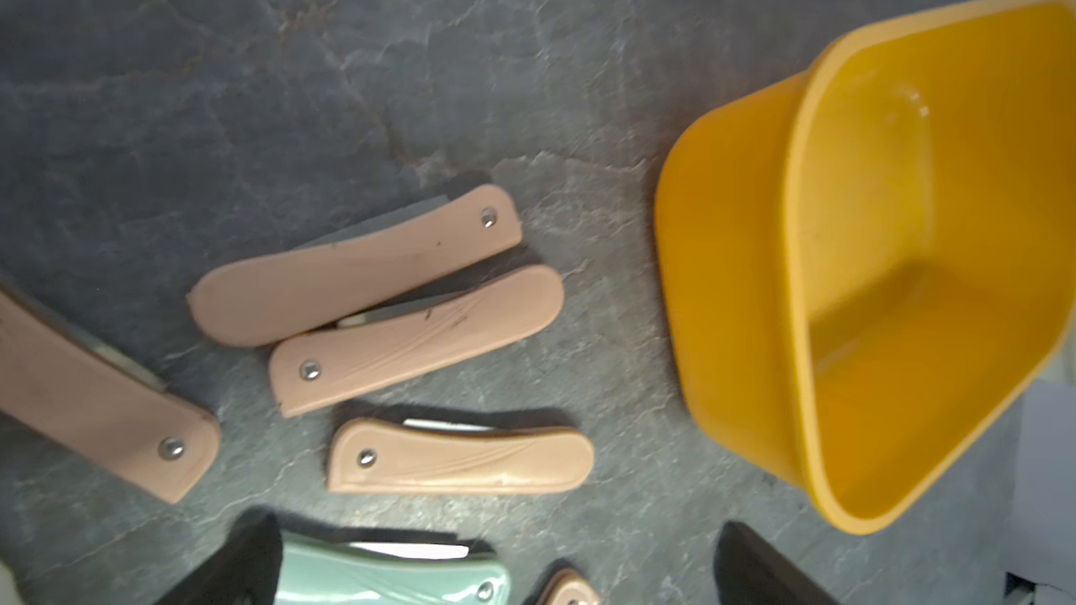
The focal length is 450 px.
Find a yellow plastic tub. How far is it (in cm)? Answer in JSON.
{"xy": [873, 200], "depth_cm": 25.4}
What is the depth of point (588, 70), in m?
0.172
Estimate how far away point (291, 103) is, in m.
0.130
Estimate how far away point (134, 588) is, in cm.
12.4
